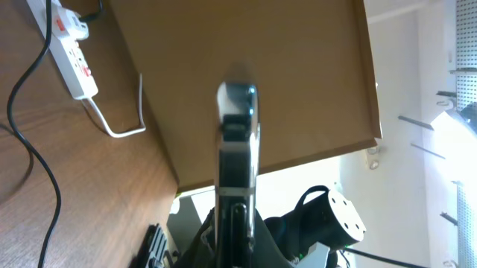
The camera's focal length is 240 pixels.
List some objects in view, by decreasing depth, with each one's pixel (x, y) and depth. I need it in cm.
brown cardboard box: [309, 62], 81.0 cm
black cable: [89, 18], 44.5 cm
white power strip: [67, 27], 40.4 cm
white plug adapter: [66, 24], 40.2 cm
black cable: [292, 248], 26.1 cm

